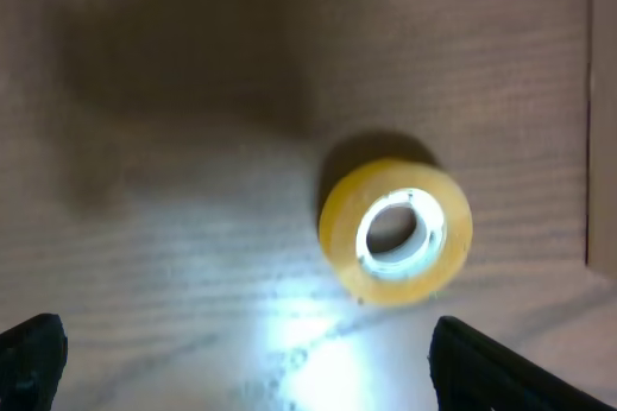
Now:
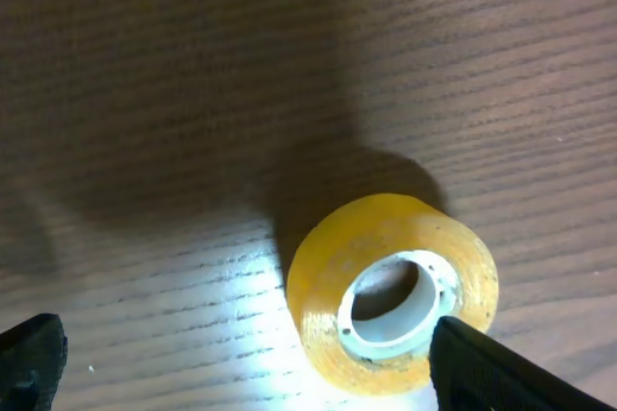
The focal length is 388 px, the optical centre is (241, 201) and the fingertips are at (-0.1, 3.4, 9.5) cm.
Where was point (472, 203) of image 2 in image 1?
[458, 174]
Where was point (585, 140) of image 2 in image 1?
[542, 136]
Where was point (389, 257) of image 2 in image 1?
[395, 194]
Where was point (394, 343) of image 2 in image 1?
[397, 264]
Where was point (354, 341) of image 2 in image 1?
[368, 257]
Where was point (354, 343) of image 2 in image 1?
[367, 259]
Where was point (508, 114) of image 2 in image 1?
[486, 111]
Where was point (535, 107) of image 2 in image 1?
[506, 108]
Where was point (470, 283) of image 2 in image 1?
[451, 221]
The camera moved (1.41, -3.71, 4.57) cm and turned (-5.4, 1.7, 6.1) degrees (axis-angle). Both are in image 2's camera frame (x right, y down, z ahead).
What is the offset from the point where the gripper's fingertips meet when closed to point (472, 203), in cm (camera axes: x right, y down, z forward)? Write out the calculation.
Same point in image 1: (458, 174)
Lens distortion: small
Corrected for the turn = (458, 174) rotated by (5.4, -1.7, -6.1) degrees = (440, 115)
Parallax in y = 115 - 203 = -88 px
Pixels from centre = 115 - 201 = -86 px
Depth = (focal length × move down - pixels from centre × move ahead) / parallax = (388 × (-3.71) - (-86) × 4.57) / (-88) = (-1439.48 - (-393.02)) / (-88) = -1046.46 / (-88) = 11.9 cm
Right of the camera = (x - centre x) × depth / focal length = (472 - 241) × 11.9 / 388 = 7.1 cm
Down from the camera = (y - centre y) × depth / focal length = (203 - 201) × 11.9 / 388 = 0.1 cm
From the fingertips = (right, down, depth) - fingertips = (7.1, 0.1, 11.9) - (-0.1, 3.4, 9.5) = (7.2, -3.3, 2.4) cm
Would the fingertips close on that exact spot? no
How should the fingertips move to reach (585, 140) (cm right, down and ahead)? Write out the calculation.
Same point in image 1: (542, 136)
Lens distortion: small
Corrected for the turn = (542, 136) rotated by (5.4, -1.7, -6.1) degrees = (520, 68)
Parallax in y = 68 - 140 = -72 px
Pixels from centre = 68 - 201 = -133 px
Depth = (focal length × move down - pixels from centre × move ahead) / parallax = (388 × (-3.71) - (-133) × 4.57) / (-72) = (-1439.48 - (-607.81)) / (-72) = -831.67 / (-72) = 11.6 cm
Right of the camera = (x - centre x) × depth / focal length = (585 - 241) × 11.6 / 388 = 10.3 cm
Down from the camera = (y - centre y) × depth / focal length = (140 - 201) × 11.6 / 388 = -1.8 cm
From the fingertips = (right, down, depth) - fingertips = (10.3, -1.8, 11.6) - (-0.1, 3.4, 9.5) = (10.4, -5.2, 2.1) cm
Would the fingertips close on that exact spot? no
